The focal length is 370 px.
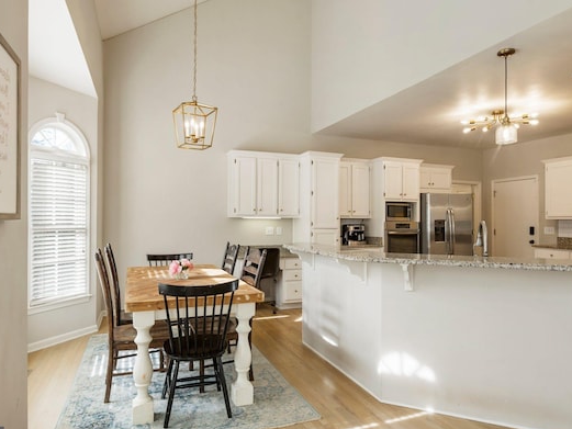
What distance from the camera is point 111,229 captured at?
4937 mm

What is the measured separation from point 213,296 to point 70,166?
2.78m

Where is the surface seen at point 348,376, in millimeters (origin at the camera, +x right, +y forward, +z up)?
(528, 3084, -1372)

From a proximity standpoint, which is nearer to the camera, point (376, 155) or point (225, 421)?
point (225, 421)

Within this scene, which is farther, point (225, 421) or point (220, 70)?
point (220, 70)

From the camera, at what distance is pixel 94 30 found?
13.6ft

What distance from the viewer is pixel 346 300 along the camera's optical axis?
3.17 metres

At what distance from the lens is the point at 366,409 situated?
256 cm

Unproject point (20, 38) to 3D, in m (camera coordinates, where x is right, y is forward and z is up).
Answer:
(-1.21, 1.66, 0.80)

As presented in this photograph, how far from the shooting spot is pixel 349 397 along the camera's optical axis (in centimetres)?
274

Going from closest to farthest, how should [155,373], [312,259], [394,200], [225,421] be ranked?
[225,421]
[155,373]
[312,259]
[394,200]

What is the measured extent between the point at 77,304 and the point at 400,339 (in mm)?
3552

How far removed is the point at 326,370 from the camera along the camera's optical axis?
128 inches

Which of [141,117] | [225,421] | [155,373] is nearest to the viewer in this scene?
[225,421]

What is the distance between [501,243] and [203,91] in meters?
6.03

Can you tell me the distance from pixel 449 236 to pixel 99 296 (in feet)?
17.3

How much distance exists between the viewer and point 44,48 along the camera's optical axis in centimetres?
316

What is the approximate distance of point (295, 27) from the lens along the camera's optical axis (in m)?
6.07

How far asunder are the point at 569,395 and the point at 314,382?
5.59ft

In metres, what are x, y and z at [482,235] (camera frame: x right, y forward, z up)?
(1.44, 2.69, -0.15)

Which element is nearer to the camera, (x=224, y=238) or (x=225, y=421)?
(x=225, y=421)

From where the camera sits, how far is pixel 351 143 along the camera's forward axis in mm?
6422

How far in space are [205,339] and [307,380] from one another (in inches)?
39.6
